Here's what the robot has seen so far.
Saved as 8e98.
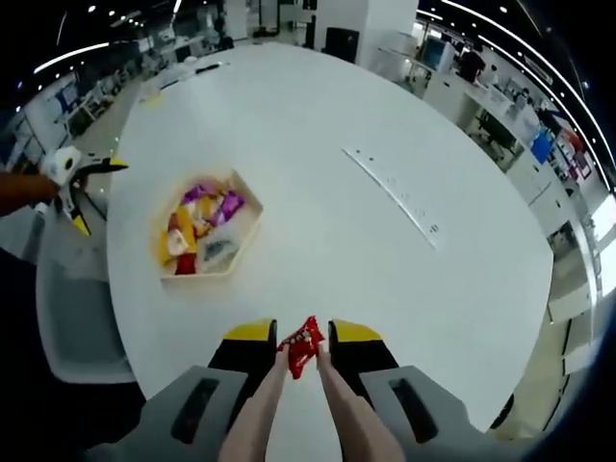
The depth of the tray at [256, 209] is 31.7 cm.
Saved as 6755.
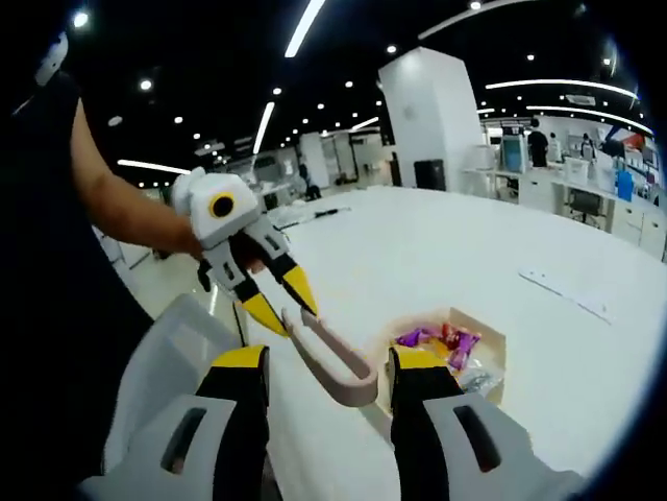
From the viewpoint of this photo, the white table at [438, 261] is 52.7 cm away.
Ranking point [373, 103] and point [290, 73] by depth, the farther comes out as point [373, 103].
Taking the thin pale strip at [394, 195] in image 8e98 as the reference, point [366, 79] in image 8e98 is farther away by 33.4 cm.
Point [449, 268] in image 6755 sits 48.2 cm from the camera.
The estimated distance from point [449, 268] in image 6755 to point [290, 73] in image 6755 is 382.6 cm.
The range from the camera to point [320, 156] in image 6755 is 572.8 cm.
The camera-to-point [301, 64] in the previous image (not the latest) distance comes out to 76.5 cm.
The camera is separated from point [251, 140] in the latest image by 542.3 cm.
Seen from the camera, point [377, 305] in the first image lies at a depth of 27.5 cm.
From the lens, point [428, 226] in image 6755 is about 76.2 cm away.
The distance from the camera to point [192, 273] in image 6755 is 341.2 cm.
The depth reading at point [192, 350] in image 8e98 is 22.8 cm.
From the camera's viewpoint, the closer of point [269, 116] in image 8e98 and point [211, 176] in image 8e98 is point [211, 176] in image 8e98.
